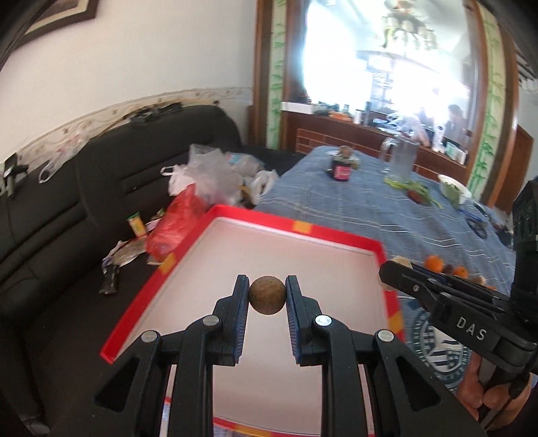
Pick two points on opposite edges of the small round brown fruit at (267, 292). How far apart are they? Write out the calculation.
Physical size ~ 2.3 cm
Endpoints: (267, 275), (267, 315)
Size in the image = 315 - 275 = 40 px
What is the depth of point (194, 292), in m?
0.210
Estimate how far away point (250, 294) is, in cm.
11.1
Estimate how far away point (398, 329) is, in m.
0.164
